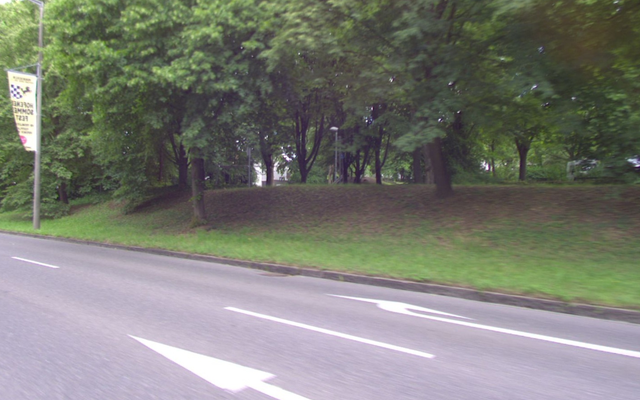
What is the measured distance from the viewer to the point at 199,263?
1162 cm

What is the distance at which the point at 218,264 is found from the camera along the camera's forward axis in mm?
11189

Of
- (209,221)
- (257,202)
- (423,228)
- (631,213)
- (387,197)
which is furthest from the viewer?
(257,202)

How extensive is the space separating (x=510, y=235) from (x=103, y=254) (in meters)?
11.7

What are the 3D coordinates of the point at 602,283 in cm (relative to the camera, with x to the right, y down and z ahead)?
(429, 124, 726)

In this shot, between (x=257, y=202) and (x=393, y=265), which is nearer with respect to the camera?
(x=393, y=265)

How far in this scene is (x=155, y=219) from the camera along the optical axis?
20.8m

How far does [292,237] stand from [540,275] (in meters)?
7.76

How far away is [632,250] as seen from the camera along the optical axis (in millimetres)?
9459

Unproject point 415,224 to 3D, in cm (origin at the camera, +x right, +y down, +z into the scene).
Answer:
(272, 68, 1327)

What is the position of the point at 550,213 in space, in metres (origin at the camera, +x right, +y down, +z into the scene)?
(5.86, 0.34, 11.99)

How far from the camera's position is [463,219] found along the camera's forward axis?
12837 millimetres

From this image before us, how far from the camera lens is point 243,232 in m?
15.3

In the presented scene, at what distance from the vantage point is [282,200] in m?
18.6

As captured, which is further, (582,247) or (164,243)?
(164,243)

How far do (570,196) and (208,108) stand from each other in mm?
10468

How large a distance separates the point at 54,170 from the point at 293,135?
54.9 ft

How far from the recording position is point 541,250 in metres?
10.3

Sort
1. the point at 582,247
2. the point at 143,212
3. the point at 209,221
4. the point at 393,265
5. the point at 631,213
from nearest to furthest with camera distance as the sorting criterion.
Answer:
1. the point at 393,265
2. the point at 582,247
3. the point at 631,213
4. the point at 209,221
5. the point at 143,212

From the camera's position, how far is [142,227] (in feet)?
64.6

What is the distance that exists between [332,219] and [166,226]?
779 cm

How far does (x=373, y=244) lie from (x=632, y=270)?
571 cm

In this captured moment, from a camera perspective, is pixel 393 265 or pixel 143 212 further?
pixel 143 212
